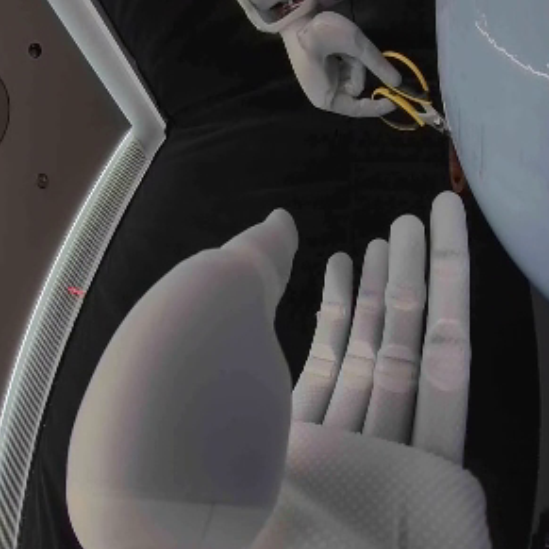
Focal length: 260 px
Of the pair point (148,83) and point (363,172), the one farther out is point (148,83).
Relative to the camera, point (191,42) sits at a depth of 113 centimeters.
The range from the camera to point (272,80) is 125 centimeters.
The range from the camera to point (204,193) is 110 centimeters.
